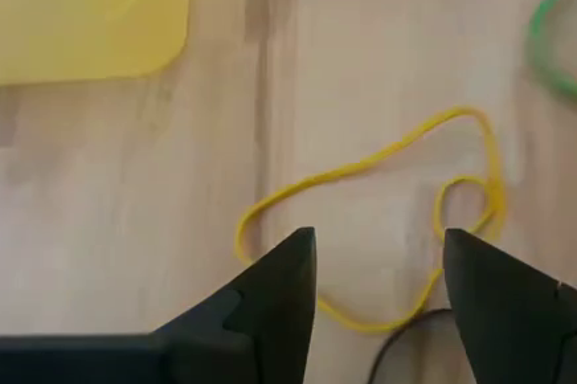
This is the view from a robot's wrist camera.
### How far must the arm move sideways so the gripper is aligned with the translucent-yellow bin located at (52, 4)? A rough figure will do.
4in left to line up with the translucent-yellow bin located at (52, 4).

### In the picture from the camera on the wrist, what's the up/down difference between the translucent-yellow bin located at (52, 4) and the gripper's direction line? A rough figure will do.
About 2in up.

